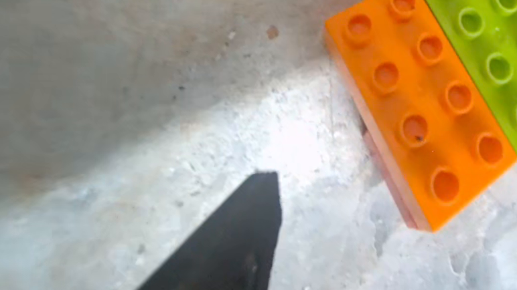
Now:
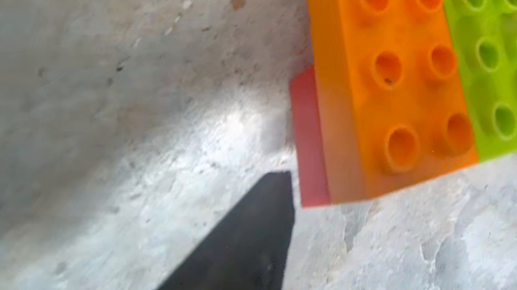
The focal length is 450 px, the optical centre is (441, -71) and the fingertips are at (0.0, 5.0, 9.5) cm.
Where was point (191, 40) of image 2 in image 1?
[236, 64]
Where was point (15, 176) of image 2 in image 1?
[108, 172]
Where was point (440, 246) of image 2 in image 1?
[469, 259]
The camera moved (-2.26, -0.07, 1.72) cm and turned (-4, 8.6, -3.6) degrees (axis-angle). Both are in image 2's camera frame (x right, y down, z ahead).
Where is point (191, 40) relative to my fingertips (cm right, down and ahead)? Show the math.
Same point in image 1: (236, 64)
Lens distortion: small
Corrected for the turn = (236, 64) rotated by (4, -8.6, 3.6) degrees = (145, 24)
Disparity in x = 145 - 191 = -46 px
Pixels from centre = 145 - 441 = -296 px
Depth = (focal length * move right - pixels from centre * move ahead) / disparity = (450 * (-2.26) - (-296) * 1.72) / (-46) = (-1017 - (-509.12)) / (-46) = -507.88 / (-46) = 11.0 cm
Right of the camera: about -6.0 cm
Down from the camera: about 2.6 cm
Offset = (right, down, depth) - fingertips = (-6.0, 2.6, 11.0) - (0.0, 5.0, 9.5) = (-6.0, -2.4, 1.5) cm
Between the fingers? no
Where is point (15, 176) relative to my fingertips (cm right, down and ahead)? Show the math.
Same point in image 1: (108, 172)
Lens distortion: small, but non-square pixels can throw off triangulation
Depth: about 9.0 cm
Right of the camera: about -8.5 cm
Down from the camera: about 4.6 cm
Offset = (right, down, depth) - fingertips = (-8.5, 4.6, 9.0) - (0.0, 5.0, 9.5) = (-8.5, -0.4, -0.5) cm
Between the fingers? no
